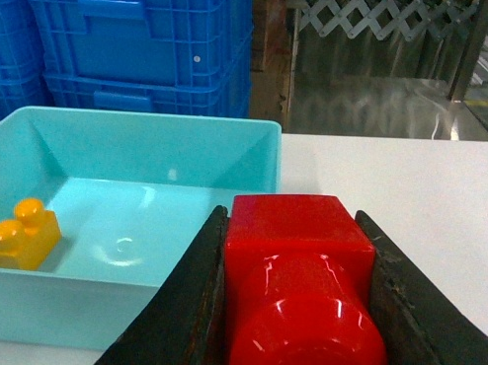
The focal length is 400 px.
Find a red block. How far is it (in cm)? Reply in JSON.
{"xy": [299, 260], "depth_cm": 7.9}
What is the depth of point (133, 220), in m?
0.453
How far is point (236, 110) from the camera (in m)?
0.879
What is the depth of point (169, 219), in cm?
45.6
